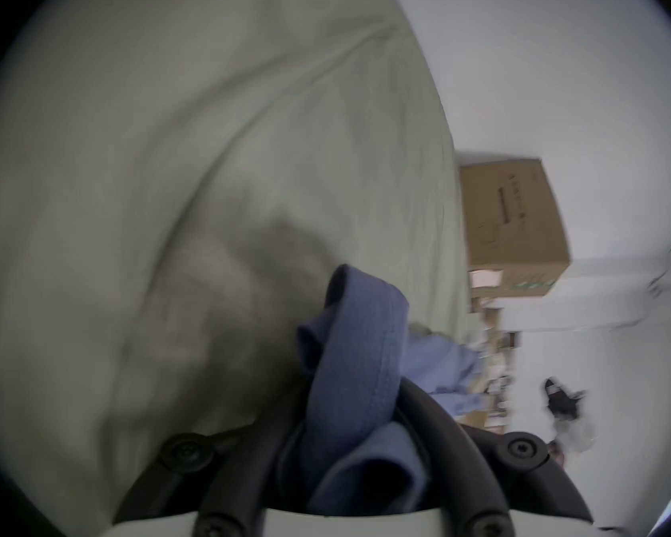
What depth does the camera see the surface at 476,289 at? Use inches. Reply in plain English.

Looking through the camera, the surface at 476,289 is about 41.9 inches away.

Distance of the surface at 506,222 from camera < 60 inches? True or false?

true

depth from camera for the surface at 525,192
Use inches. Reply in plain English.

The surface at 525,192 has a depth from the camera of 31.0 inches.

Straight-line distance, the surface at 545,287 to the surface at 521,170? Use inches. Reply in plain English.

As the crow flies, the surface at 545,287 to the surface at 521,170 is 24.7 inches.

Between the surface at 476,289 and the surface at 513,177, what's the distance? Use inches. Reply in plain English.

A straight line from the surface at 476,289 to the surface at 513,177 would be 25.0 inches long.

